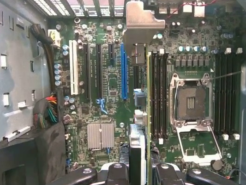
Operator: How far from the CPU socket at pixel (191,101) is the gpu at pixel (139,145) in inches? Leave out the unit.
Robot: 8.6
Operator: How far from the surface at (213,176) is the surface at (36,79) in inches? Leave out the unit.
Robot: 9.6
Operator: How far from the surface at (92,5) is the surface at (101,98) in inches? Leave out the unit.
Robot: 5.5
